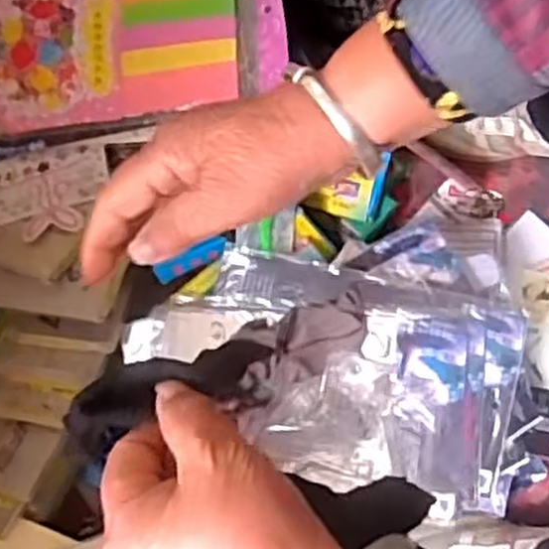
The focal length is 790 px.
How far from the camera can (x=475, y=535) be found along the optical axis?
2.246ft

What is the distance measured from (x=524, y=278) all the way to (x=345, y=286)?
0.184m

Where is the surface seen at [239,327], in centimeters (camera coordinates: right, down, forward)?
(-2.7, 4.4, 72.3)

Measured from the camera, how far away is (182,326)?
72.7cm

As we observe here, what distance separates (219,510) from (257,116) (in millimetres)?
157

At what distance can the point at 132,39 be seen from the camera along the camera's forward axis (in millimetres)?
707

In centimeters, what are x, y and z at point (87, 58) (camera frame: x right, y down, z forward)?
(-16.1, -19.3, 71.9)

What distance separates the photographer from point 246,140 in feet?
1.098

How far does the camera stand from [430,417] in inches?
26.87

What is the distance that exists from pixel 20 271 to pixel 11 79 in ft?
0.587

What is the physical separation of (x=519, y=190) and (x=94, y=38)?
42.9cm

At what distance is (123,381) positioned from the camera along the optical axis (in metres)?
0.359

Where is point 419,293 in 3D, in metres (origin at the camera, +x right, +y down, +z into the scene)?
(0.130, 0.016, 0.697)

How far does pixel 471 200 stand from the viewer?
0.782 m

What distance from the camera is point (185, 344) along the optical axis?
730 mm

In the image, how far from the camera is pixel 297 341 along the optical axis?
69.6 cm
